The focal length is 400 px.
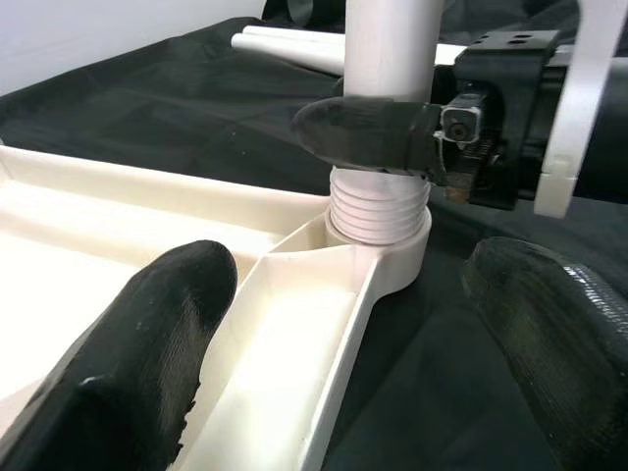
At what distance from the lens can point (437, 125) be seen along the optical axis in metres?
0.136

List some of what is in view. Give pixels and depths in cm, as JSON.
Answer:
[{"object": "socket", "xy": [385, 257], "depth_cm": 21.3}]

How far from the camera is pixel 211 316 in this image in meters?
0.088

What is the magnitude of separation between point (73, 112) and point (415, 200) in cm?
48.2

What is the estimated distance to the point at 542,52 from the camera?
122mm

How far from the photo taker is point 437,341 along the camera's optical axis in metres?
0.225

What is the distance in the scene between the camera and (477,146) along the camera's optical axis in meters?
0.136

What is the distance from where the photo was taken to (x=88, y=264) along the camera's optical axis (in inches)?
10.14

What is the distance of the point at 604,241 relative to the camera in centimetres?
27.5

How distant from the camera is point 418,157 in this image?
0.474ft

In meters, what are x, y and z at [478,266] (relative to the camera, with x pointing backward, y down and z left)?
(-0.097, 0.008, -0.039)

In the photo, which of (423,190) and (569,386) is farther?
(423,190)

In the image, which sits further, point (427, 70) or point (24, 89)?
point (24, 89)

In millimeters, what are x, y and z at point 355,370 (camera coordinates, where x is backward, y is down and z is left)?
(-216, 75, -20)

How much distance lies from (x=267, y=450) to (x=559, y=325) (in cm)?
13.5

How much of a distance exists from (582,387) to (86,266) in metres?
0.273

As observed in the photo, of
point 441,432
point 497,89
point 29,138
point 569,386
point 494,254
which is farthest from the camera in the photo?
point 29,138

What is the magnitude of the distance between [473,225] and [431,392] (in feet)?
0.465
